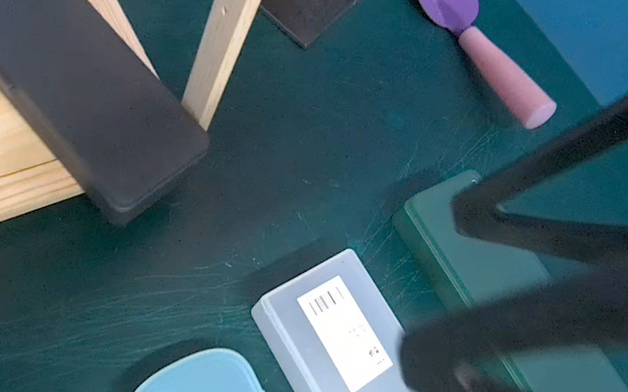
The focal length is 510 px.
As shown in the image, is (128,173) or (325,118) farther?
(325,118)

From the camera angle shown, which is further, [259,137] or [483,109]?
[483,109]

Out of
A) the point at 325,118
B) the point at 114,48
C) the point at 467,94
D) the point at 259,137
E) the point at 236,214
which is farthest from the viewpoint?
the point at 467,94

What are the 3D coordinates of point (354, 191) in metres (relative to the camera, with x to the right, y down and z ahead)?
(0.023, -0.002, 0.365)

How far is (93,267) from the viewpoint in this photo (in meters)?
0.26

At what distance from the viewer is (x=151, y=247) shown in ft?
0.92

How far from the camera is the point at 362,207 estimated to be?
0.36m

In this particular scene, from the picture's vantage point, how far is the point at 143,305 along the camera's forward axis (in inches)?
10.46

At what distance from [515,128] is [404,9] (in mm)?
133

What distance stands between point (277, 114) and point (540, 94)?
0.714ft

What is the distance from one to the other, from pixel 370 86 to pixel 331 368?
22.0cm

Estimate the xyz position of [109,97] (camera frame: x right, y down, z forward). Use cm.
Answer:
(-11.3, -5.0, 26.3)

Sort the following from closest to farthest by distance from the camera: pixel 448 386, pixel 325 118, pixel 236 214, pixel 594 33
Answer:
pixel 448 386 → pixel 236 214 → pixel 325 118 → pixel 594 33

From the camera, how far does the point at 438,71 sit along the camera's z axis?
1.511ft

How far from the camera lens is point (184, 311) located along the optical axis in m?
0.28

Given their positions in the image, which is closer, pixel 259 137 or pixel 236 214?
pixel 236 214

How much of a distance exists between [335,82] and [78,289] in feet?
0.79

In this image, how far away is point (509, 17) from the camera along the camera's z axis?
546 millimetres

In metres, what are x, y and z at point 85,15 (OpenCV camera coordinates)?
(-0.133, -0.098, 0.276)

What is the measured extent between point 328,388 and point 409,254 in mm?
122

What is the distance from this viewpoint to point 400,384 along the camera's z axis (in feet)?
0.95

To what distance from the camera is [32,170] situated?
243 mm

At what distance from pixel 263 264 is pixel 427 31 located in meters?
0.27
